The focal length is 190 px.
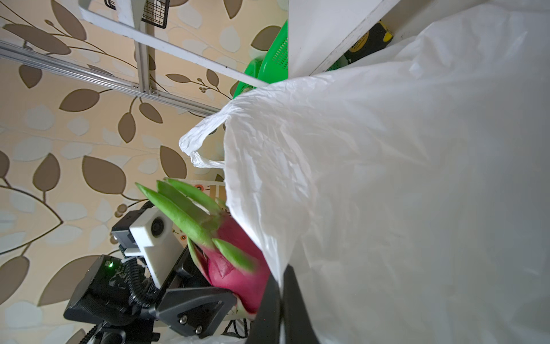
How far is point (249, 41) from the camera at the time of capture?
593 mm

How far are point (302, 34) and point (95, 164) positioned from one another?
2.569ft

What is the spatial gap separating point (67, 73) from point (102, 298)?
0.812 metres

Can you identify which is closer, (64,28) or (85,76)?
(64,28)

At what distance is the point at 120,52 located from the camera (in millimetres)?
625

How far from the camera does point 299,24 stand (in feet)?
0.824

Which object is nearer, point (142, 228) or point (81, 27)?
point (142, 228)

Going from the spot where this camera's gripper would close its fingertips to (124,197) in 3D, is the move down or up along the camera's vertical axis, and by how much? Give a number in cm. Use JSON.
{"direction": "down", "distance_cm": 4.8}

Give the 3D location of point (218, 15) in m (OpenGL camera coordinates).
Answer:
(-0.175, 0.385, -0.523)

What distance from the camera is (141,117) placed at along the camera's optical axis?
756mm

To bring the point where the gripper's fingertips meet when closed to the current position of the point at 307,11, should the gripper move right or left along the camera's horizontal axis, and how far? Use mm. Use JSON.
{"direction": "right", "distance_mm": 32}

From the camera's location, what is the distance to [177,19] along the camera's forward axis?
1.740 ft

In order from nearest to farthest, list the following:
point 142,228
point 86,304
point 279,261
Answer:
point 279,261
point 142,228
point 86,304

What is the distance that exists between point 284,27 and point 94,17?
0.395m

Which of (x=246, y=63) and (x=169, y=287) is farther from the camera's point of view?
(x=246, y=63)

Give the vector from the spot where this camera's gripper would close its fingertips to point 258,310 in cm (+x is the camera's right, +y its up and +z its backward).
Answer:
(-0.7, 0.4, 2.8)

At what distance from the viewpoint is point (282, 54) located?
1.669 feet

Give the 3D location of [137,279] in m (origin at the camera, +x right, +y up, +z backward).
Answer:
(-0.179, -0.129, -0.237)

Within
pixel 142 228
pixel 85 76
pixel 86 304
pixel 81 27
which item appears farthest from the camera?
pixel 85 76

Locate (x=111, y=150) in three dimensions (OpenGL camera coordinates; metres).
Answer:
(-0.602, 0.053, -0.679)

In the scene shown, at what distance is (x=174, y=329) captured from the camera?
0.648 feet

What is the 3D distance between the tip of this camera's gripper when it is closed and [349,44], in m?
0.186

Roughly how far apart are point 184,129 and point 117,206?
0.357 m

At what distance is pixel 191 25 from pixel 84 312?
0.624 meters

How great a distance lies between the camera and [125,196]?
2.184 ft

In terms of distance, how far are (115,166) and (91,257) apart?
10.76 inches

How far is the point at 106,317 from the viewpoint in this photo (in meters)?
0.228
